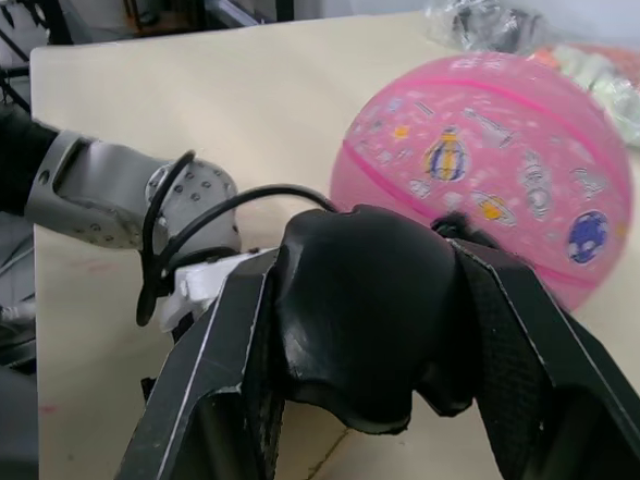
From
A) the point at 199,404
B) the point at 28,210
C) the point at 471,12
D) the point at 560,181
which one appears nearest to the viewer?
the point at 199,404

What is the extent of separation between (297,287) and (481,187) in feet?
0.505

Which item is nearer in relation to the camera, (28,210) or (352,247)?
(352,247)

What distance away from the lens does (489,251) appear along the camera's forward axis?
0.268 ft

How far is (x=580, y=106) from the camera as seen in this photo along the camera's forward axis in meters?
0.207

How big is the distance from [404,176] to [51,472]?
24.8 centimetres

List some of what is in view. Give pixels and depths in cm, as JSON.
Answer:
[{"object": "black handle", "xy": [371, 312], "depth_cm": 7.0}, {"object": "ball", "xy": [500, 174], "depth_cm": 19.7}]

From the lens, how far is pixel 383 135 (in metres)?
0.231

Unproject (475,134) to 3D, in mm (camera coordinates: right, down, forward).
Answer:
(75, -51, 203)

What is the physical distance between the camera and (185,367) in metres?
0.062

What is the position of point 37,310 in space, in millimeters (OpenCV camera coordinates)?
(-206, 52, 312)

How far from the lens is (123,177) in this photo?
267 mm

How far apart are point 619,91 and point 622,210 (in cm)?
36.8

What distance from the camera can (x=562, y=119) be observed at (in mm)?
201

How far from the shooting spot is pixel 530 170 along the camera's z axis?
0.196m

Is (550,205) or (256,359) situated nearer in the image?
(256,359)

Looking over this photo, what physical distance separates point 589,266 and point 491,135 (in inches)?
3.41

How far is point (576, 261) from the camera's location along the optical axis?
0.211m
